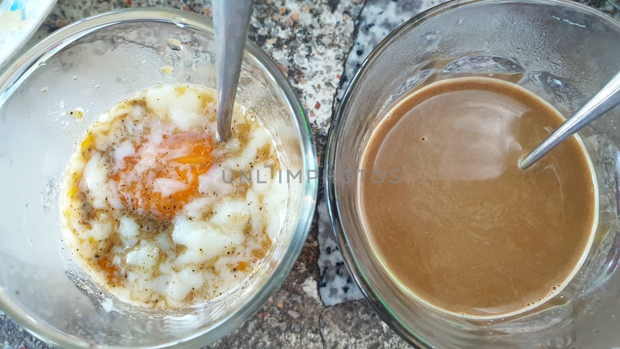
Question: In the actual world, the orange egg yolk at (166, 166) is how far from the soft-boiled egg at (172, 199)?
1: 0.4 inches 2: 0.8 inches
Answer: 1

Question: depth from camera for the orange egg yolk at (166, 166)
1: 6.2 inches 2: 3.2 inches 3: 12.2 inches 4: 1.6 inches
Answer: 1

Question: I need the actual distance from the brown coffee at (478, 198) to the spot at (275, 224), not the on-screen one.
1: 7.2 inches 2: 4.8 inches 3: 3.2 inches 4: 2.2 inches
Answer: 4

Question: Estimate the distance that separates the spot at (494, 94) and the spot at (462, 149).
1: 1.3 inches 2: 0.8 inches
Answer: 2

